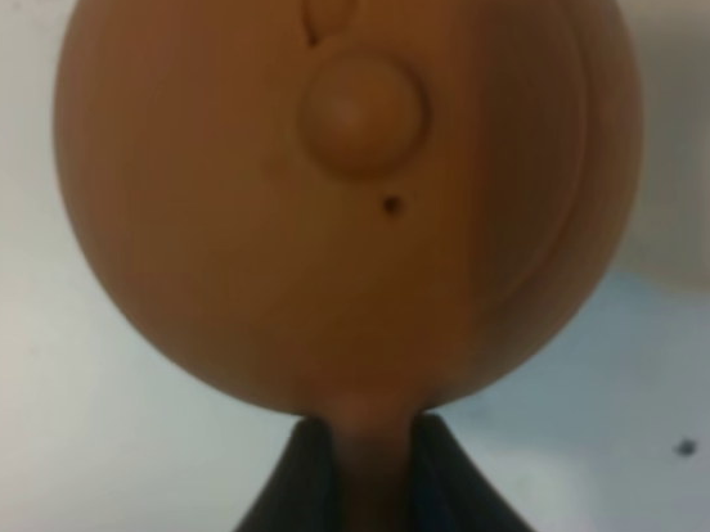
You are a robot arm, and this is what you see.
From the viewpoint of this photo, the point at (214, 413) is 0.246 m away.
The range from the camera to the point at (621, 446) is 0.261 m.
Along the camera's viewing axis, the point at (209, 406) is 0.245 m out.
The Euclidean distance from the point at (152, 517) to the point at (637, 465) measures 0.158 m.
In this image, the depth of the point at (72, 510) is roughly 0.241 m.
